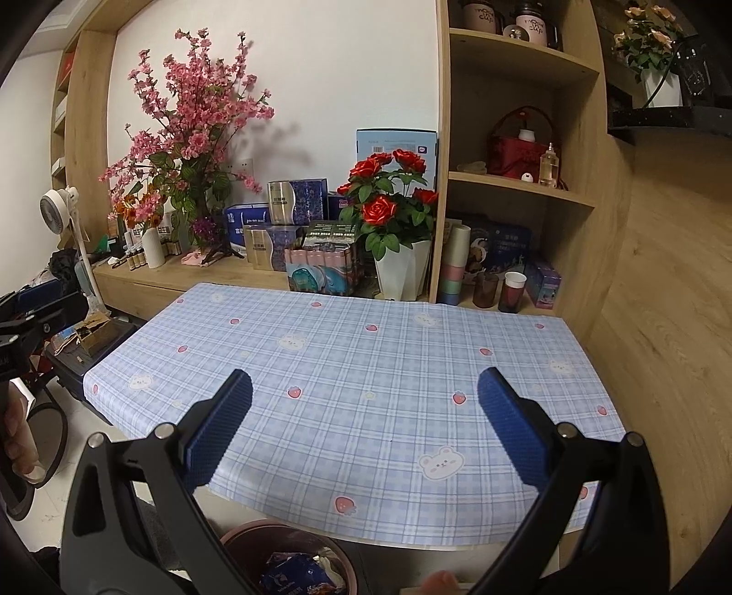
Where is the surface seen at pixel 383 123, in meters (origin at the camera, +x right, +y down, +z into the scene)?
(0.060, -0.617, 0.892)

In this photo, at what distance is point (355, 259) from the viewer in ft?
2.80

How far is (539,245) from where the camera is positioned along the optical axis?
91.2cm

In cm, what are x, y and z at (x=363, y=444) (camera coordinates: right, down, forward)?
(-0.5, 23.1, 39.0)

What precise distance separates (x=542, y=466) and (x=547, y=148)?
90.5cm

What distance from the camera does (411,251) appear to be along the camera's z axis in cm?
72.5

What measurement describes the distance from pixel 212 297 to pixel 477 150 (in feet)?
3.27

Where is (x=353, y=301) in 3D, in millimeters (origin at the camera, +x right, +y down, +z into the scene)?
(-35, 21, 779)

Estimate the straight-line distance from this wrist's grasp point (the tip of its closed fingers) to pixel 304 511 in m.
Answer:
0.31

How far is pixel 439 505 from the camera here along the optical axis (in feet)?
0.95

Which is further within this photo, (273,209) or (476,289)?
(273,209)

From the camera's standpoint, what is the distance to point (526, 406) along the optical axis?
8.0cm

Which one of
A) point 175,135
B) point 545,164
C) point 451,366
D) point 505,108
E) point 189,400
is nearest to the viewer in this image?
point 189,400

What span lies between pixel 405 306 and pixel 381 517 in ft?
1.80

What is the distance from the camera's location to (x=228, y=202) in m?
1.18

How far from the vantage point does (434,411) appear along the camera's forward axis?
0.45 metres

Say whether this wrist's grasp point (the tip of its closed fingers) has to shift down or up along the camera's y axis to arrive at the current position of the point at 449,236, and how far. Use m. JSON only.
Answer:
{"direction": "up", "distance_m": 0.188}

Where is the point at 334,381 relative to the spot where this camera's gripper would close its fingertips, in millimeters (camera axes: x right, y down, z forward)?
(-61, 129, 383)

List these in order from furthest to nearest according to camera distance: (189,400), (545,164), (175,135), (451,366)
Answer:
1. (175,135)
2. (545,164)
3. (451,366)
4. (189,400)

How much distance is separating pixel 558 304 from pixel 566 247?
0.18 meters

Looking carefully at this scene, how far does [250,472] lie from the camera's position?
0.33 meters

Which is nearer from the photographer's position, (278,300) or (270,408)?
(270,408)

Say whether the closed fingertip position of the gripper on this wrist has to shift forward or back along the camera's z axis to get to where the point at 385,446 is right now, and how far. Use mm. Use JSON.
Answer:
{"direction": "forward", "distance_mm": 258}

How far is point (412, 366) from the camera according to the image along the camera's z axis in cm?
54.9

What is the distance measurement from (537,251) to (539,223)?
10.9 centimetres

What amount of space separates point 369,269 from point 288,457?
2.389ft
